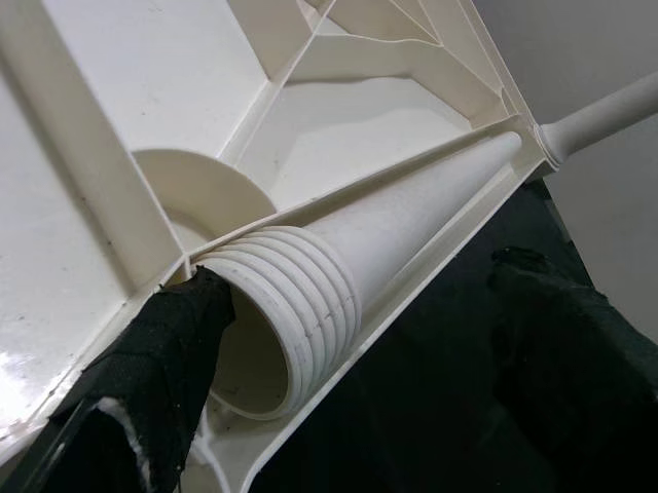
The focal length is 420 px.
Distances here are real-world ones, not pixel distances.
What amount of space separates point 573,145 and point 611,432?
0.42m

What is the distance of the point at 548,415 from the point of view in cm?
7.3

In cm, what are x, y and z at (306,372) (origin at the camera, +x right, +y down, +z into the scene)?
(-0.5, 2.8, 9.1)

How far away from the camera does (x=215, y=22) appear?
0.579ft

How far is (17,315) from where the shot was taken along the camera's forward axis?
3.54 inches

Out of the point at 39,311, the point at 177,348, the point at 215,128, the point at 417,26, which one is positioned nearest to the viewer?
the point at 177,348

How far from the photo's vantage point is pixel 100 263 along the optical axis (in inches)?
4.16

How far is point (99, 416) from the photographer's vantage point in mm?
56

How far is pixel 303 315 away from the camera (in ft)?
0.29

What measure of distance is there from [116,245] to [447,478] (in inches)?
6.16

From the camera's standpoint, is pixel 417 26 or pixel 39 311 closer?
pixel 39 311

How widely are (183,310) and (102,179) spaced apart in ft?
0.17

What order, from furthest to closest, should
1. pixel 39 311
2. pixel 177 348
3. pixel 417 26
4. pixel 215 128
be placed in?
pixel 417 26 > pixel 215 128 > pixel 39 311 > pixel 177 348

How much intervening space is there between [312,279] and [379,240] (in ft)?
0.14

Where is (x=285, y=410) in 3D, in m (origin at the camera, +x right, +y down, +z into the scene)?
(-0.010, 0.037, 0.093)

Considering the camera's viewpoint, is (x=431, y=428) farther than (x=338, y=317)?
Yes

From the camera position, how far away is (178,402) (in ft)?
0.23

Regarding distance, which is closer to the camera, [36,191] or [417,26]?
[36,191]

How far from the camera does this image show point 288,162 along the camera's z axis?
173mm

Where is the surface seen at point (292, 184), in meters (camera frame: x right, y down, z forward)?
(-0.016, -0.025, 0.171)

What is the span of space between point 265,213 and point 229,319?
4.3 cm

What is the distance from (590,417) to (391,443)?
0.11 m

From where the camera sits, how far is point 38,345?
9.0cm
